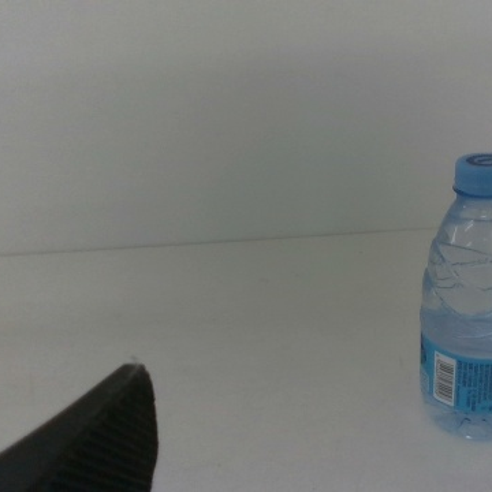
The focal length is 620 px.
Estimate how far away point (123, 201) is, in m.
0.636
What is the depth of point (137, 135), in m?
0.607
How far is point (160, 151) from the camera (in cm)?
61.4
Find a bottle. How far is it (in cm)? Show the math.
Location: (481, 298)
Edges: (480, 155), (480, 439)
Size in pixels = 439 - 155 = 284 px
Actual size ≈ 16.5 cm
Distance from the camera = focal length × actual size / size in pixels = 620 × 16.5 / 284 = 36.0 cm
